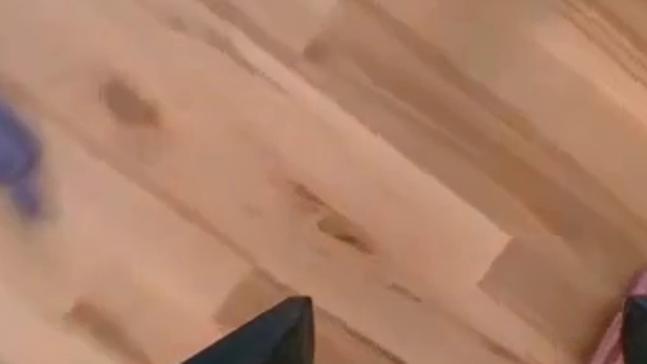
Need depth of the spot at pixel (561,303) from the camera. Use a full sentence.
Measured from the camera, the spot at pixel (561,303) is 31.9 centimeters away.
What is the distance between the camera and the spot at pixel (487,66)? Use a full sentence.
Seen from the camera, the spot at pixel (487,66) lies at a depth of 32.1 centimeters.
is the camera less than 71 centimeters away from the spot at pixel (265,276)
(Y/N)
Y.
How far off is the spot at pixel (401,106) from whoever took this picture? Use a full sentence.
The spot at pixel (401,106) is at a depth of 32.9 centimeters.
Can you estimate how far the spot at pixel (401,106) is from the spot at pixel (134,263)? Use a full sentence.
Measured in 3D, the distance from the spot at pixel (134,263) to the spot at pixel (401,106) is 16.7 centimeters.
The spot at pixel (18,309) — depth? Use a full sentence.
From the lens, the spot at pixel (18,309) is about 36.4 centimeters away.
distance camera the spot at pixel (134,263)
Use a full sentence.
The image puts the spot at pixel (134,263) at a depth of 35.3 centimeters.
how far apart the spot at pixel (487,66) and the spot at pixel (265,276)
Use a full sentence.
distance from the spot at pixel (487,66) to the spot at pixel (265,276) is roughly 16.3 centimeters
